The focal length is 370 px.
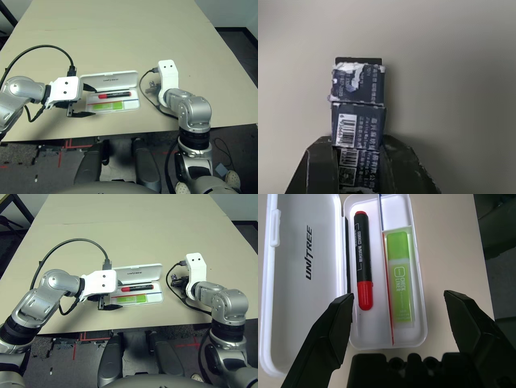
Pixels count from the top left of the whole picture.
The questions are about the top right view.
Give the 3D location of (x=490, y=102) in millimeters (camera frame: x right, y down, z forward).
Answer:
(35, 2, 134)

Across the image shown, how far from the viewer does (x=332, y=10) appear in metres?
0.130

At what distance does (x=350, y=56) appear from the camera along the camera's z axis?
0.127 metres

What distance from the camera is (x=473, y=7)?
0.452 ft

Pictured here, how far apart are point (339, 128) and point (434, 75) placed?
0.040m

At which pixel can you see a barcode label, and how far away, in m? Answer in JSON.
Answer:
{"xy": [359, 112], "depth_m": 0.114}

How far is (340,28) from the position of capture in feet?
0.423

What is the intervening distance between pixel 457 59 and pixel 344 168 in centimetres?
5.5

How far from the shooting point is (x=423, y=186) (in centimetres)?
9.4

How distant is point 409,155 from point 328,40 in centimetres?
5.0

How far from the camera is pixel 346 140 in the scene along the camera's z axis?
0.369 feet

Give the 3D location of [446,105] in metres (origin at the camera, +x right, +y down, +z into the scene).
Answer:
(0.020, 0.003, 0.132)

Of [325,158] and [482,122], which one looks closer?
[325,158]

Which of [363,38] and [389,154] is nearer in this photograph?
[389,154]

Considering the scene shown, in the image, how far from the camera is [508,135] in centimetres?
13.3

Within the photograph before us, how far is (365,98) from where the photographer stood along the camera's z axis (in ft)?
0.375

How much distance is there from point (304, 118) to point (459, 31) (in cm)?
6.2

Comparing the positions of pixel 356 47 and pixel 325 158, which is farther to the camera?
pixel 356 47
